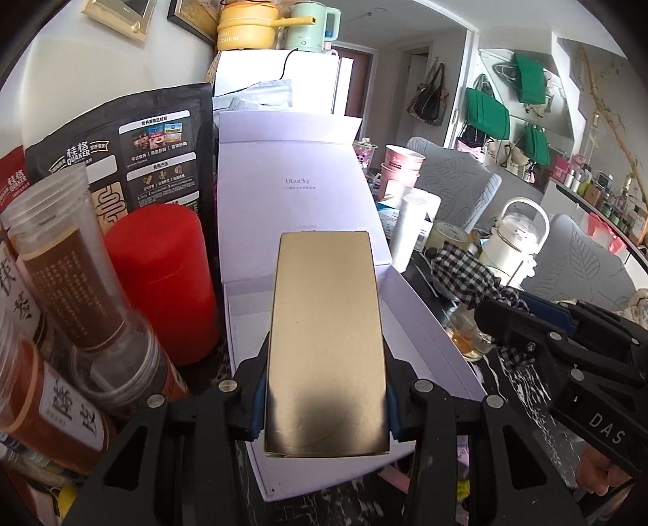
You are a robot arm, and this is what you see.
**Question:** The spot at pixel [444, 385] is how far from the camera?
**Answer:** ~24.4 centimetres

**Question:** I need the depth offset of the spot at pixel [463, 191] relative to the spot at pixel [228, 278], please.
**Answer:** ~33.9 centimetres

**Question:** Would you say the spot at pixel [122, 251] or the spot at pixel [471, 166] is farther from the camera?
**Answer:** the spot at pixel [471, 166]

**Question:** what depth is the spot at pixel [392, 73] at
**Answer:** ~230.2 centimetres

